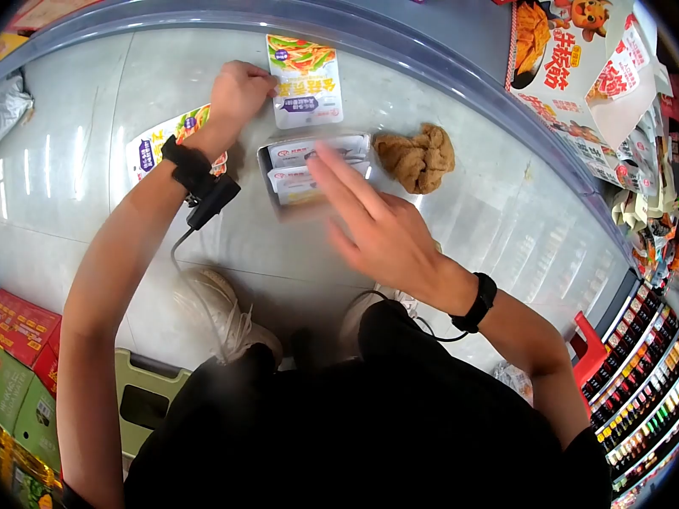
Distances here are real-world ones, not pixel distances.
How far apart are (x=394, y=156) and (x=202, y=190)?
26.5cm

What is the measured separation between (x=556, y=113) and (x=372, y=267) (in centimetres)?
26.5

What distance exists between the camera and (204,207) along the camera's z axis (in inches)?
9.80

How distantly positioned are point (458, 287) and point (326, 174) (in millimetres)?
170

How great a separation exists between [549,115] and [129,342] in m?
0.880

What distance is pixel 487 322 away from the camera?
10.05 inches

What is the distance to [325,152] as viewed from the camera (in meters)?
0.222

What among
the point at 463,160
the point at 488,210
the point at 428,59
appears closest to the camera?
the point at 428,59

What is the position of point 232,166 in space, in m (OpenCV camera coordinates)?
(-0.158, -0.131, 0.351)

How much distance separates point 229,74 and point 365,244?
0.813 ft

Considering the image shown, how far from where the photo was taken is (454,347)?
0.720 metres

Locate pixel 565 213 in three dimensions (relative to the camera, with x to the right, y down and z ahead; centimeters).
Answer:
(70.0, -12.8, 57.3)

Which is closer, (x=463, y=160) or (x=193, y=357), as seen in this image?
(x=463, y=160)

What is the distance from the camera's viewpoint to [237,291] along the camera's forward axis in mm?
461

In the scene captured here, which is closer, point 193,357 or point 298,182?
point 298,182

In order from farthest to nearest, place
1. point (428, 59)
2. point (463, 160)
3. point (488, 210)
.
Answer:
point (488, 210) > point (463, 160) > point (428, 59)

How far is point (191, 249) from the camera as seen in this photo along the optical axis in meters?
0.398

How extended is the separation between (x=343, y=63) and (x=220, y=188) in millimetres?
256

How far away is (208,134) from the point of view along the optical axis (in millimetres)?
210

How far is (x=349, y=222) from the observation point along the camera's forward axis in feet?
0.738

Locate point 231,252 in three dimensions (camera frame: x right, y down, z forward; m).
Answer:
(-0.182, -0.004, 0.418)

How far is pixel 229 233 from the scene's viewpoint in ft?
1.318

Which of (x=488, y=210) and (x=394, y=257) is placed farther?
(x=488, y=210)
